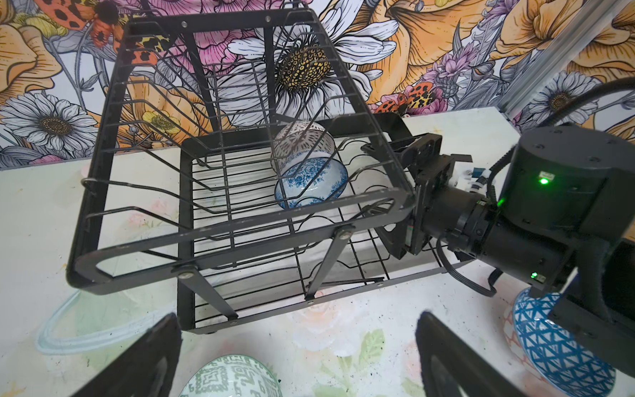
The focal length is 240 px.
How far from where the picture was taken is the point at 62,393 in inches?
10.62

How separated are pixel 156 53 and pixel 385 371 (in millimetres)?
537

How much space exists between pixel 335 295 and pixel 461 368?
0.271m

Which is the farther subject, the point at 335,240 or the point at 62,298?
the point at 62,298

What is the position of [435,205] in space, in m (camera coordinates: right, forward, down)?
(0.122, 0.263, 0.006)

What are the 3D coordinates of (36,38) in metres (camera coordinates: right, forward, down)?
(-0.373, 0.283, -0.198)

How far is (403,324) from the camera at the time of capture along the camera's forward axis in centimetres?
36.5

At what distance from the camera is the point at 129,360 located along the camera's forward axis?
0.065m

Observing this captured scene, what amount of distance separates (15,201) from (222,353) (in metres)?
0.428

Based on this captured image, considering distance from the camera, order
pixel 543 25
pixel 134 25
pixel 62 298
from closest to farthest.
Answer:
pixel 134 25 → pixel 62 298 → pixel 543 25

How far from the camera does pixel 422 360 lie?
10.0cm

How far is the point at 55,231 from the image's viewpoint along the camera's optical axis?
0.352 m

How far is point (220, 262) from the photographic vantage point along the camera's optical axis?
14.1 cm

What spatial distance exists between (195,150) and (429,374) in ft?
1.424

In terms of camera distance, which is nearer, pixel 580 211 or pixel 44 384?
pixel 580 211

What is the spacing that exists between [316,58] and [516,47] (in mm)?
449

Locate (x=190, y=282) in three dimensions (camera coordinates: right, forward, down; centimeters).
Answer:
(-7.8, 14.3, 4.8)

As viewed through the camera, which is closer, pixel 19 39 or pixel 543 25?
pixel 19 39

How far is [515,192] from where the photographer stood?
194mm

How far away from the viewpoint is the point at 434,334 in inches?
3.61

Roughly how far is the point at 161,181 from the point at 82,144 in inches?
6.93

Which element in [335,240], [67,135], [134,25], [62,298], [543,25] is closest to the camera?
[335,240]

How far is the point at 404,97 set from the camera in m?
0.563
